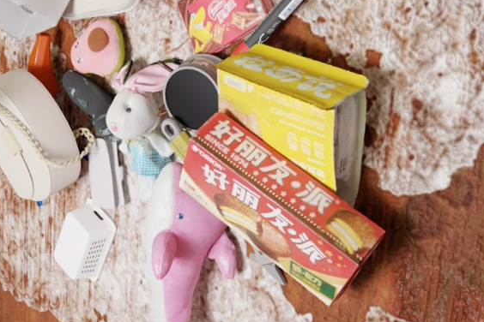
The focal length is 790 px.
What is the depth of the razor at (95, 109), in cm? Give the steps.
Edges: (70, 70), (119, 141)
Real size across the view ≈ 13.3 cm
Size in the image = sqrt((119 - 70)^2 + (141 - 70)^2) = 86 px
Distance = focal length * real size / size in the image = 790 * 13.3 / 86 = 122.2 cm
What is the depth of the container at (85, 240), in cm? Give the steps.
Edges: (98, 206), (70, 278)
Real size across the view ≈ 12.7 cm
Size in the image = sqrt((98 - 70)^2 + (278 - 206)^2) = 77 px
Distance = focal length * real size / size in the image = 790 * 12.7 / 77 = 130.3 cm
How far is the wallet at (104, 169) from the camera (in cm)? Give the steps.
Edges: (105, 138), (107, 210)
Real size across the view ≈ 11.4 cm
Size in the image = sqrt((107 - 105)^2 + (210 - 138)^2) = 72 px
Distance = focal length * real size / size in the image = 790 * 11.4 / 72 = 125.1 cm
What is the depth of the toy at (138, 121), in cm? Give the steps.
Edges: (153, 62), (142, 201)
Real size across the view ≈ 19.8 cm
Size in the image = sqrt((153 - 142)^2 + (201 - 62)^2) = 139 px
Distance = focal length * real size / size in the image = 790 * 19.8 / 139 = 112.5 cm
